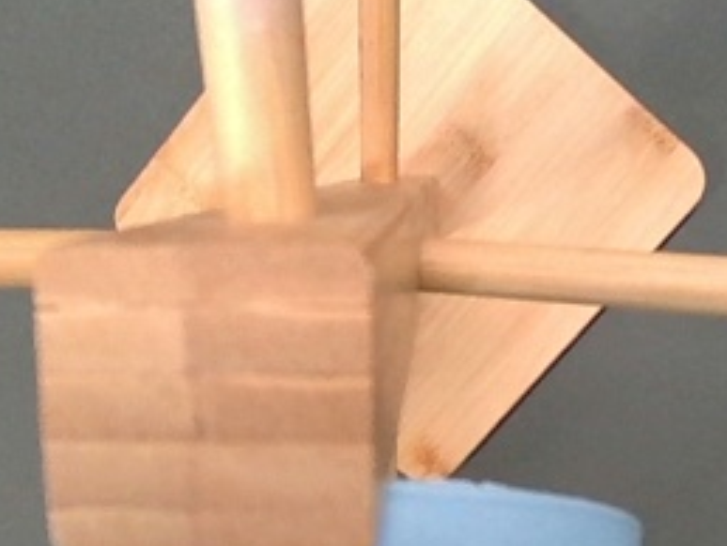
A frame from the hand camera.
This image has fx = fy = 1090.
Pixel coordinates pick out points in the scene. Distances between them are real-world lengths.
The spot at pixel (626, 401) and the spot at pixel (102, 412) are 36.2 centimetres apart.
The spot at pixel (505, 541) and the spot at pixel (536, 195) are 29.8 centimetres apart.
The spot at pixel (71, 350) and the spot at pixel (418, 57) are 33.5 centimetres apart.
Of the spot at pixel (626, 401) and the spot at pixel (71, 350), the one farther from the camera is the spot at pixel (626, 401).
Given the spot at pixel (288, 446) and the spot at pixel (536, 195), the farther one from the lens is the spot at pixel (536, 195).
